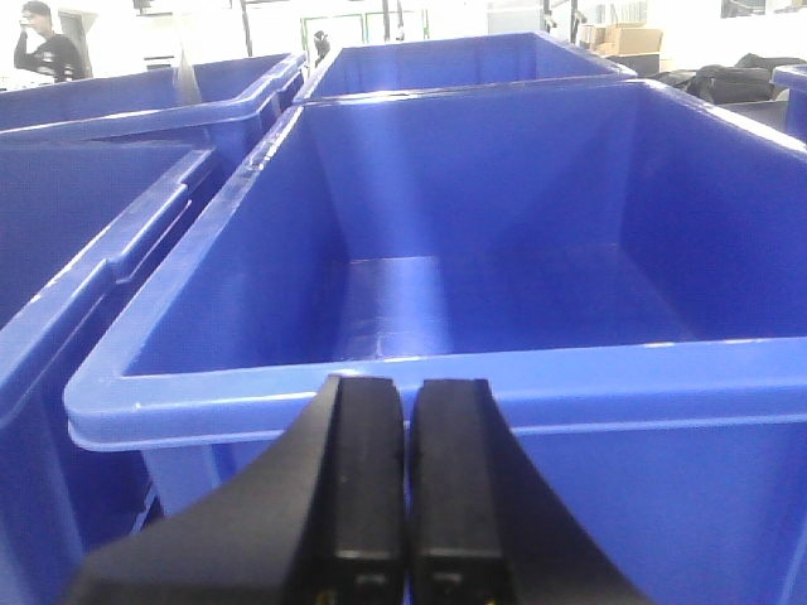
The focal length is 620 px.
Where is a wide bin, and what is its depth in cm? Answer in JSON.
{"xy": [354, 72], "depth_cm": 102.1}
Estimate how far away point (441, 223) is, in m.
0.647
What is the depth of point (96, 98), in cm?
82.3
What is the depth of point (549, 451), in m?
0.195
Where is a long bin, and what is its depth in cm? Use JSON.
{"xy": [568, 251], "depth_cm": 64.8}
